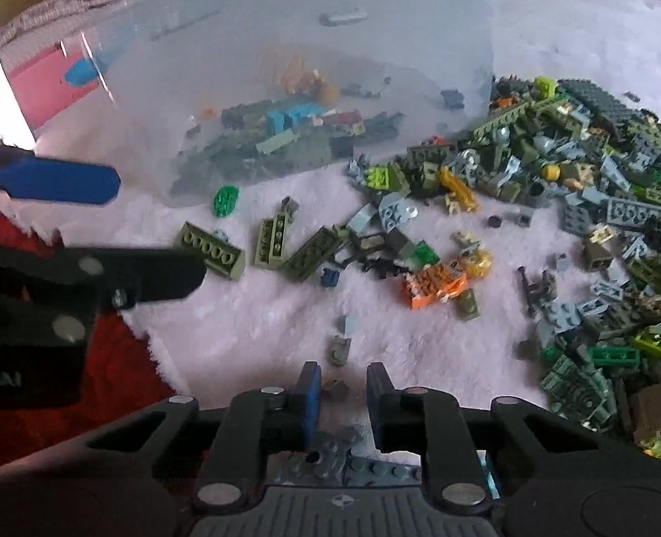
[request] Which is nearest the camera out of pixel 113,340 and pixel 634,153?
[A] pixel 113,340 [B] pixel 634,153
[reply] [A]
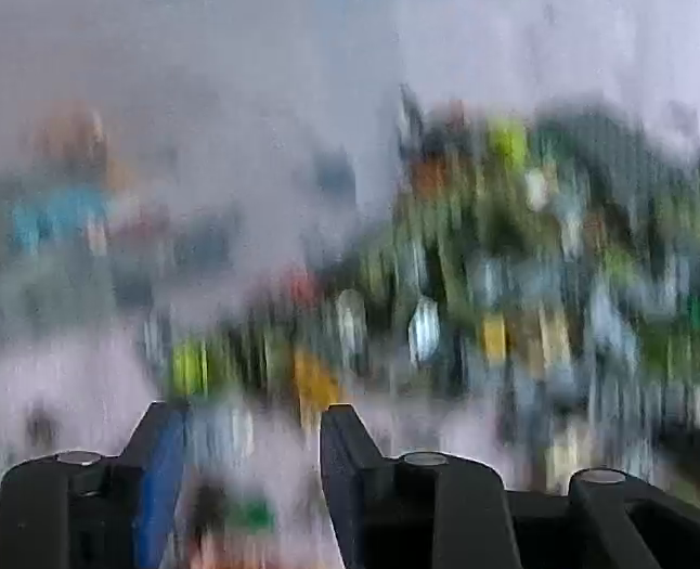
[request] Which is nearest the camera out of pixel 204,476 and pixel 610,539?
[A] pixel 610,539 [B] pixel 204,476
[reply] [A]
